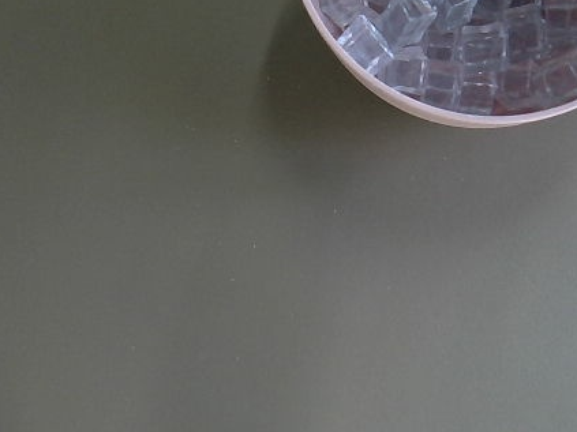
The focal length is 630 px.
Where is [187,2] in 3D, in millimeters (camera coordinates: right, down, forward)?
(-63, -135, 417)

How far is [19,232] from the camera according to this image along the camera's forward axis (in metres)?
0.41

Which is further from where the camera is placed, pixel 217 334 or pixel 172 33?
pixel 172 33

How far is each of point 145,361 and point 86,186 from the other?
0.12m

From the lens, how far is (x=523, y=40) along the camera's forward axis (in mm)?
334

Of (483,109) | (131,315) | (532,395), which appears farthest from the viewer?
(131,315)

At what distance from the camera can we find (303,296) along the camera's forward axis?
0.39 meters

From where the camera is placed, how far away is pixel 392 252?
38.5 centimetres

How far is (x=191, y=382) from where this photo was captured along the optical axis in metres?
0.39

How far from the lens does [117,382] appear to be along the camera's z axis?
392mm

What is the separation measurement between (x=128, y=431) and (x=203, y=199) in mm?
149

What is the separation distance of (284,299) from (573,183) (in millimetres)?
193

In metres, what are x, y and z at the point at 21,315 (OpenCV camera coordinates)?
(-0.165, 0.062, 0.403)

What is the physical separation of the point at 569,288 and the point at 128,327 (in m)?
0.27

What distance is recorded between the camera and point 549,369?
1.204 ft

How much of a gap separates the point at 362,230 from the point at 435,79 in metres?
0.10

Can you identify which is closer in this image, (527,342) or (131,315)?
(527,342)

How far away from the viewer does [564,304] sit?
0.37 m

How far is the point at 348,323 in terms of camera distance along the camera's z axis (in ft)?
1.25

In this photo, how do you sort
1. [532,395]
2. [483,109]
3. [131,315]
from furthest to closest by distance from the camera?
[131,315], [532,395], [483,109]

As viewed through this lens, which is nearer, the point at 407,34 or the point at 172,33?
the point at 407,34

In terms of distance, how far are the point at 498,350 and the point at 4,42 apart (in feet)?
1.20

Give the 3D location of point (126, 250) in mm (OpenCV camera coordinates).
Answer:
(-100, 22, 402)
